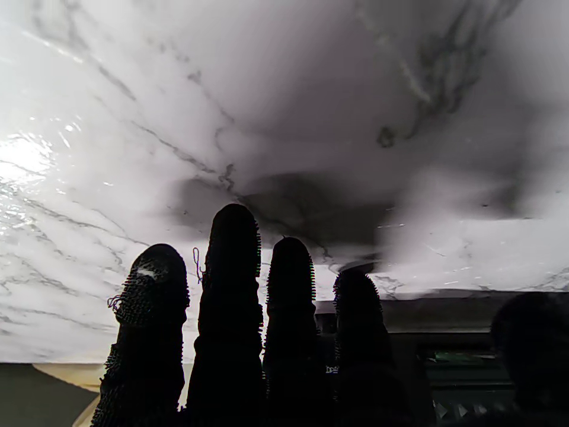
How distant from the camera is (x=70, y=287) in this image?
0.652 feet

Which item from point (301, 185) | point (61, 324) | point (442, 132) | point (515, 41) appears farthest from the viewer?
point (61, 324)

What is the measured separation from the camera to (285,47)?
72 mm

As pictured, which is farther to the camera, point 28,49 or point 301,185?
point 301,185

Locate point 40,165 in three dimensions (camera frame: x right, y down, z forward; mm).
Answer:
(-79, -16, 105)

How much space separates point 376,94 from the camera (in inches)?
3.21

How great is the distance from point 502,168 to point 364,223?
51 millimetres

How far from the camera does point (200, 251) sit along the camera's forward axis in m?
0.156

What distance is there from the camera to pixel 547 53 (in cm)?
7.2

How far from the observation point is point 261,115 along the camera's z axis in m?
0.088

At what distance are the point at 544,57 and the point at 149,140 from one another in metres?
0.103

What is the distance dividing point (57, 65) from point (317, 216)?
0.092m

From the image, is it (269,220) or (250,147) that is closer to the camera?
(250,147)

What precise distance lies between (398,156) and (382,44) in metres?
0.038

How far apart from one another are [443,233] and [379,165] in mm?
57

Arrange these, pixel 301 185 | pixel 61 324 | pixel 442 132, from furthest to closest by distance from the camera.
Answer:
1. pixel 61 324
2. pixel 301 185
3. pixel 442 132

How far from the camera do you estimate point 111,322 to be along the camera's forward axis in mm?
268

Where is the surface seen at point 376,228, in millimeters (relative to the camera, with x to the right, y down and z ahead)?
(39, 6, 136)

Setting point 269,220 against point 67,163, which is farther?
point 269,220

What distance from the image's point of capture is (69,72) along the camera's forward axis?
78 millimetres

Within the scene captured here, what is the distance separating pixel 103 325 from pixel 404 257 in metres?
0.253

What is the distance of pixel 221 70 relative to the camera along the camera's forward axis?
77 millimetres

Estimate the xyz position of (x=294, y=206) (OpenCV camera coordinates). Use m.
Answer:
(0.004, -0.003, 0.124)
